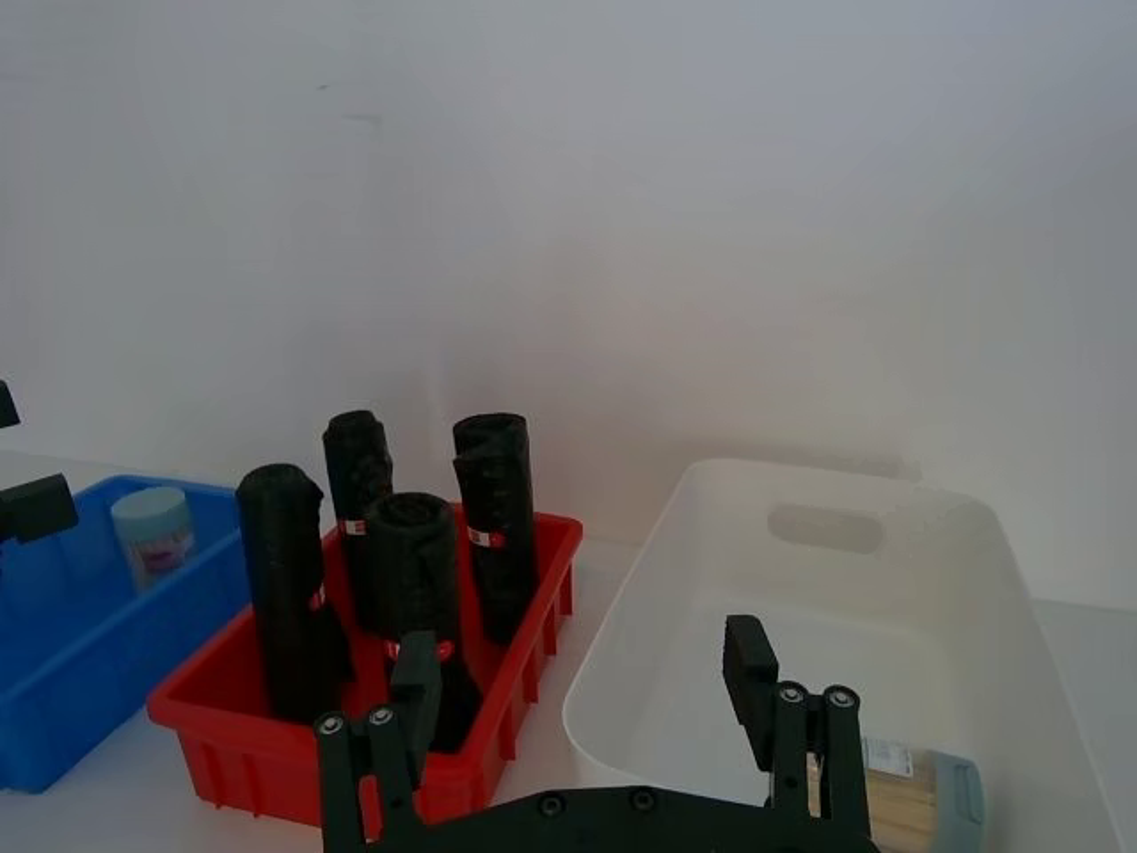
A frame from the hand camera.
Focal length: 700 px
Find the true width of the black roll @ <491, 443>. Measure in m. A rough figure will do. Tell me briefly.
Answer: For the black roll @ <491, 443>, the width is 0.04 meters.
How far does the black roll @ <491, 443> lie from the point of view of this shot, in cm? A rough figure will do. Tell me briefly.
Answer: The depth of the black roll @ <491, 443> is 43 centimeters.
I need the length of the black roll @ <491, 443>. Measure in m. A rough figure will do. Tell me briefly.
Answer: Tip to tip, the black roll @ <491, 443> measures about 0.16 meters.
